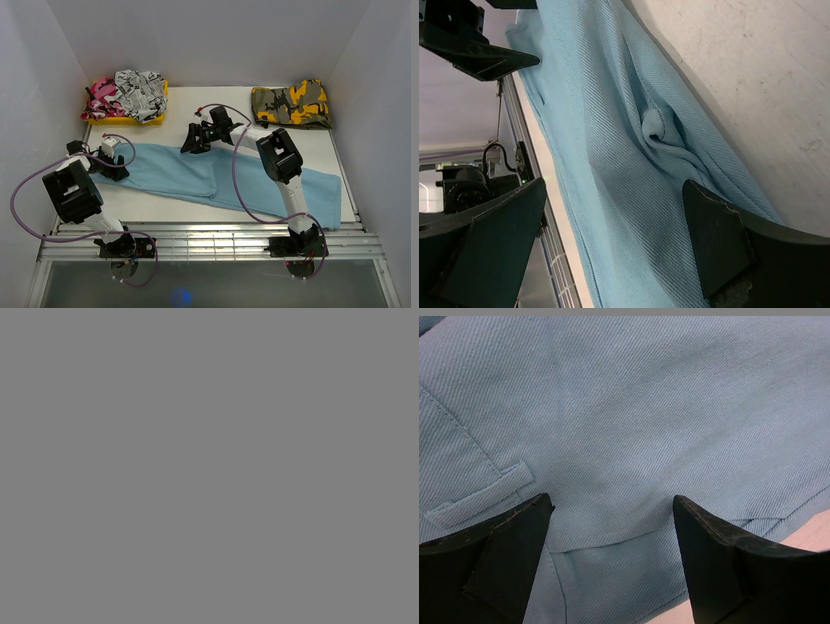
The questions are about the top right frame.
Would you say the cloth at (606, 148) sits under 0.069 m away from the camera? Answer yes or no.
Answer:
No.
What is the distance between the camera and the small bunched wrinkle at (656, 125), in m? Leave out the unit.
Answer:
0.151
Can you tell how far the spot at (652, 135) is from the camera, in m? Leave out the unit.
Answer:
0.158
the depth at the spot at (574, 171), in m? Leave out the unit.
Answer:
0.288
